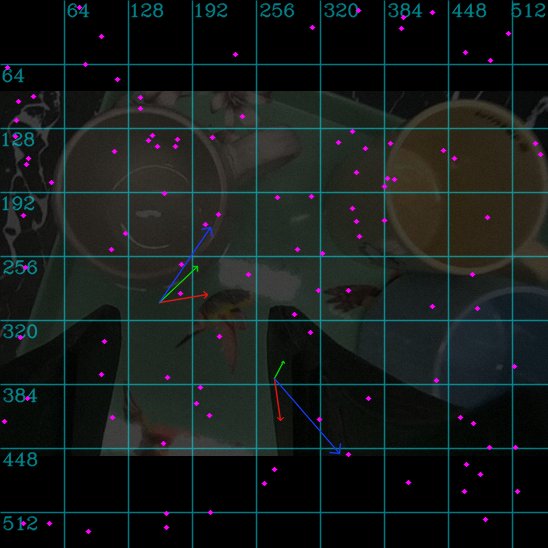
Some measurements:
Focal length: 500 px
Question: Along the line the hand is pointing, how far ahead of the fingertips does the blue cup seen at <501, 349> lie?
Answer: 7.4 cm or so.

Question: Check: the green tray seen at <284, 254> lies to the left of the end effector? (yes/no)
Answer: no

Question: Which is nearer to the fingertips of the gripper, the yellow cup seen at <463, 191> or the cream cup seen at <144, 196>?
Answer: Closer one's the cream cup.

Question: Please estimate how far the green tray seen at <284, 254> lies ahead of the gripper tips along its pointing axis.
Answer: Roughly 12.1 cm.

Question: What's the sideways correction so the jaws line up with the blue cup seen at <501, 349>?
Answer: Roughly 19.0 cm to the right for the blue cup seen at <501, 349>.

